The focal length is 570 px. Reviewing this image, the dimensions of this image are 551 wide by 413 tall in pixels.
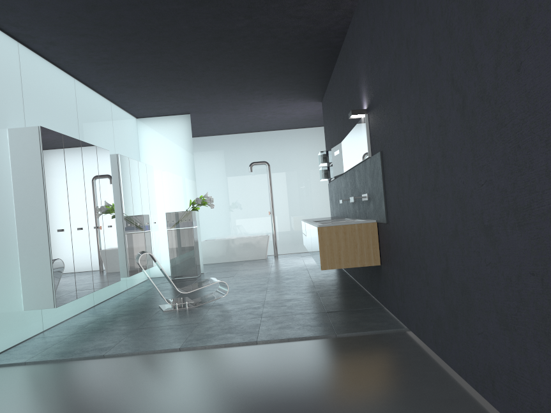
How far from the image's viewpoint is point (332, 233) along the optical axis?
272 inches

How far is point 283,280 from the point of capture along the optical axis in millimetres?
10611

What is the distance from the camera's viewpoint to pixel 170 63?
29.7ft

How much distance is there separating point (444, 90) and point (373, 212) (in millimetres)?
3353

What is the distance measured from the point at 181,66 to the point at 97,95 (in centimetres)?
220

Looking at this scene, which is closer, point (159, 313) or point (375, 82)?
point (375, 82)

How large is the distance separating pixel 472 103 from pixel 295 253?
45.8 ft

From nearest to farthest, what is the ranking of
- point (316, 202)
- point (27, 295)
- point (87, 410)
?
1. point (87, 410)
2. point (27, 295)
3. point (316, 202)

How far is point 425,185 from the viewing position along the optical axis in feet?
14.7

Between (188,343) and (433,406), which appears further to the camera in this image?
(188,343)

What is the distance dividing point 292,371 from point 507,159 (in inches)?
101

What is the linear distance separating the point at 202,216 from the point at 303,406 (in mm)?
13753

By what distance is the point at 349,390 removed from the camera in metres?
3.97

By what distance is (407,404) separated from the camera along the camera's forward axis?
359cm

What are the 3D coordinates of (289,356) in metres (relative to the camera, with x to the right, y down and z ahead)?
(0.13, 1.35, 5.07)

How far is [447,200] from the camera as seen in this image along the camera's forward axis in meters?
3.92

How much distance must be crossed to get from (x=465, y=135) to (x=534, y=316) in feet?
4.07

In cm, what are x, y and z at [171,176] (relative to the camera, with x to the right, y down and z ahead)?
(-245, -71, 1341)

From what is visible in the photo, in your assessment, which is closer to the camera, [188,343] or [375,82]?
[188,343]

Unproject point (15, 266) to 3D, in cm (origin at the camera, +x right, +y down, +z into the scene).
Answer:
(-310, 72, 682)

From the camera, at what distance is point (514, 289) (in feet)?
9.48

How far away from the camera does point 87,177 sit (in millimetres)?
8460

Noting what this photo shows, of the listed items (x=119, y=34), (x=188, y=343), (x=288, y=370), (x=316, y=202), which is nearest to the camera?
(x=288, y=370)
